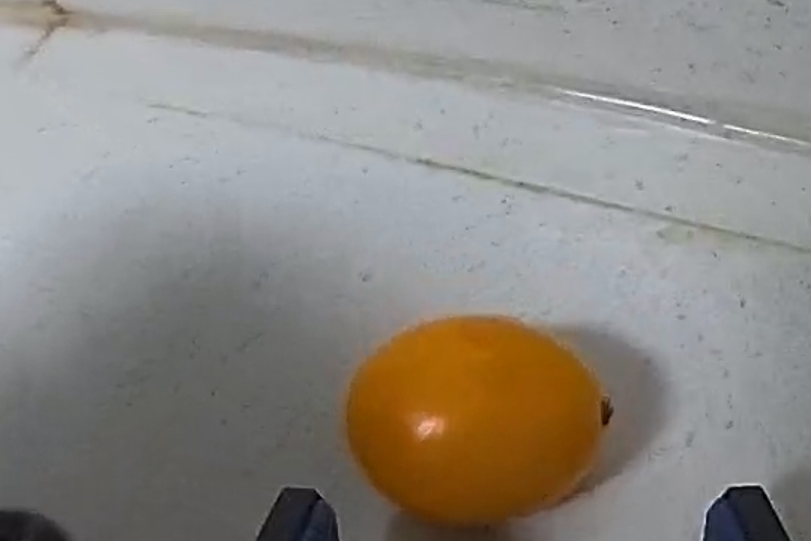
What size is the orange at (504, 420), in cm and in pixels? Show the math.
True size ≈ 3.7 cm
Opposite edges: (346, 420), (605, 420)
Apparent size = 605 − 346 = 259 px
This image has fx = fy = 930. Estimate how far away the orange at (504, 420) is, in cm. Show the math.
Distance = focal length × true size ÷ apparent size = 930 × 3.7 ÷ 259 = 13.3 cm
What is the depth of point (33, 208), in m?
0.201
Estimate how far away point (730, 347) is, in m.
0.159
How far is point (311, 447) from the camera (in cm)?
15.4
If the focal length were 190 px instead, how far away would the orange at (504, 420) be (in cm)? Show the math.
Distance = focal length × true size ÷ apparent size = 190 × 3.7 ÷ 259 = 2.7 cm
